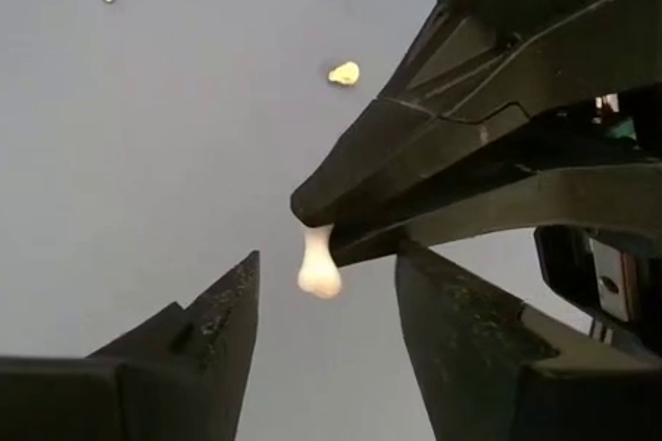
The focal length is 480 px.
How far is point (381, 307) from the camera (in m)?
0.304
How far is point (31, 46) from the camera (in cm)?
26.4
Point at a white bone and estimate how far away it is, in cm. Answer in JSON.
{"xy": [318, 277], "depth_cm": 10.1}
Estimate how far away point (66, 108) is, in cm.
26.1
